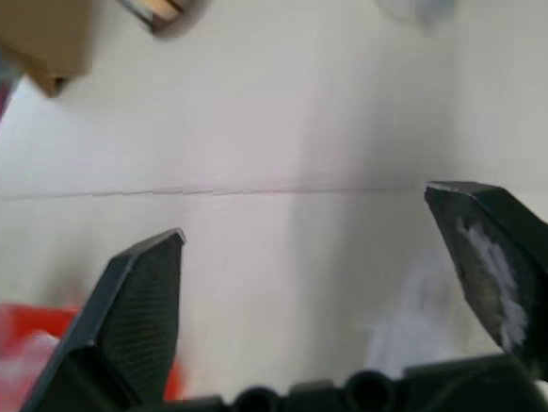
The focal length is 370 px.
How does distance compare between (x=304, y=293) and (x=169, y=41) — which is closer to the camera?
(x=304, y=293)

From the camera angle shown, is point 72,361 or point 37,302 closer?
point 72,361

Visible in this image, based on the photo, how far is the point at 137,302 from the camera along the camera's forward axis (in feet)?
0.241

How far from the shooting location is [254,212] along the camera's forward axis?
28.1 centimetres

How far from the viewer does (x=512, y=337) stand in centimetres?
6.8

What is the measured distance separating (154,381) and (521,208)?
0.078m

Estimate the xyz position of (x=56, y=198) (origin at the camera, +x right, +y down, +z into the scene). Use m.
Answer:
(-0.239, -0.008, 0.400)

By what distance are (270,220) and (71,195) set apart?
0.245 meters

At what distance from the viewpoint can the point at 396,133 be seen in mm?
262

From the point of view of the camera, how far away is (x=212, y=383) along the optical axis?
0.765 feet

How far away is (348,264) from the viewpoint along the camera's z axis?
0.235 meters

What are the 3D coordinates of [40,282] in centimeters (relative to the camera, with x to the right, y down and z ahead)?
(-21.6, 7.0, 33.6)

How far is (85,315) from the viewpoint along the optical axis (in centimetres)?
6.5

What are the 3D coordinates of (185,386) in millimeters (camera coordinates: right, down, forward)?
(-58, 117, 239)

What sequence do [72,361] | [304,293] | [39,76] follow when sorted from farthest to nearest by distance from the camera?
1. [39,76]
2. [304,293]
3. [72,361]

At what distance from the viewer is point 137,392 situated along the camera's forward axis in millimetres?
67

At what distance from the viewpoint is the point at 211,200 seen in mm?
303

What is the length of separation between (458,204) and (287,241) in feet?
0.598

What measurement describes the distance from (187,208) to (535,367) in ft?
0.896

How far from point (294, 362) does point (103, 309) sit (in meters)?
0.177

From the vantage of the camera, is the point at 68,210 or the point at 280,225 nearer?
the point at 280,225

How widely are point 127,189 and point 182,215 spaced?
0.268 ft

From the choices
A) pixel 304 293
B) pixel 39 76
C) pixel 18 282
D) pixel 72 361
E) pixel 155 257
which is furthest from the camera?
pixel 39 76
